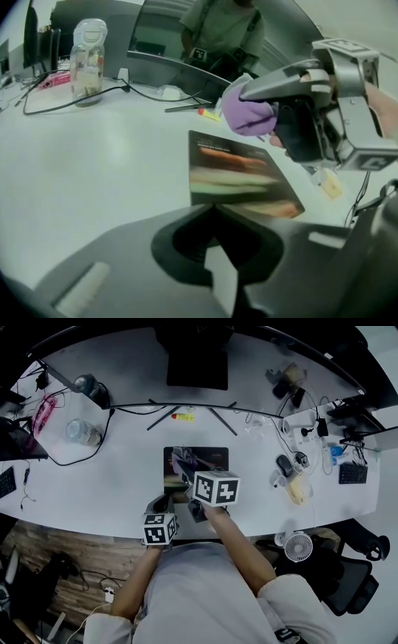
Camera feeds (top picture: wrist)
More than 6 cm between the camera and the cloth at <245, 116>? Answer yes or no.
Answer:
yes
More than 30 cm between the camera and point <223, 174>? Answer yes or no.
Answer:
no
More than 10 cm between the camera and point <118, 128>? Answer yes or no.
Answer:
yes
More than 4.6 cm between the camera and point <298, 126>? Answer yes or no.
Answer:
yes
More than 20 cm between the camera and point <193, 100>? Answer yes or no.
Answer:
yes
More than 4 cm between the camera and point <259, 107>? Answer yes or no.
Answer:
yes
